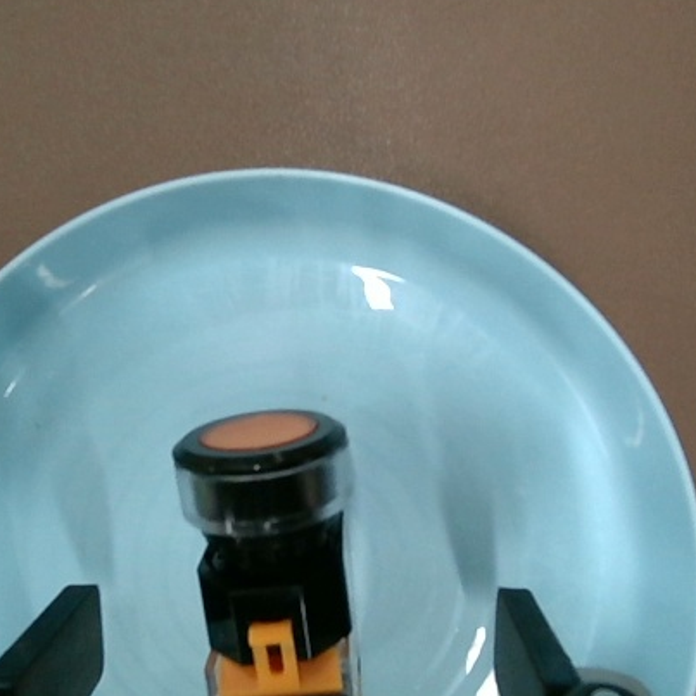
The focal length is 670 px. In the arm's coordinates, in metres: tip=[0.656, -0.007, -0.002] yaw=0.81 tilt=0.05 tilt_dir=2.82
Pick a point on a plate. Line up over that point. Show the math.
Plate: pixel (517, 458)
Where the gripper would land: (298, 624)
Error right in the picture: about 0.052 m
Error up in the picture: about 0.041 m
Picture right, in the arm's axes = (cos(yaw), sin(yaw)) = (cos(0.81), sin(0.81)) = (0.689, 0.724)
Picture up, in the arm's axes = (-sin(yaw), cos(yaw)) = (-0.724, 0.689)
Move = error right * picture right + error up * picture up = 0.052 * (0.689, 0.724) + 0.041 * (-0.724, 0.689) = (0.006, 0.066) m
Goal = tip + move = (0.656, -0.007) + (0.006, 0.066) = (0.662, 0.059) m
Length of the move = sqrt(0.006^2 + 0.066^2) = 0.066 m
Lined up before the move (within 0.02 m)? 0.066 >= 0.02, so no
